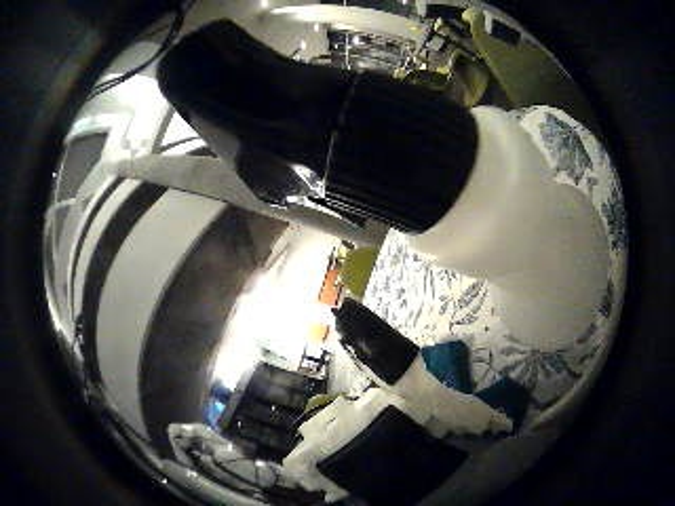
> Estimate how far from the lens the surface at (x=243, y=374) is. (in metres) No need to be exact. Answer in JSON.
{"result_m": 2.69}
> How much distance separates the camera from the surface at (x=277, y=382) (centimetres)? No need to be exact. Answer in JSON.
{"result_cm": 293}
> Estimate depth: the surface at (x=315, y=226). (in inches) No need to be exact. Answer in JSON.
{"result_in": 73}
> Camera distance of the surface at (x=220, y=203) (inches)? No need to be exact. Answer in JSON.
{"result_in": 72}
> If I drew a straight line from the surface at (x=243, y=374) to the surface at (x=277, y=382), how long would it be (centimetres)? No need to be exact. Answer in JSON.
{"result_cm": 81}
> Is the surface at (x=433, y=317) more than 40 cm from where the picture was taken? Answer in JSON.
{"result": false}
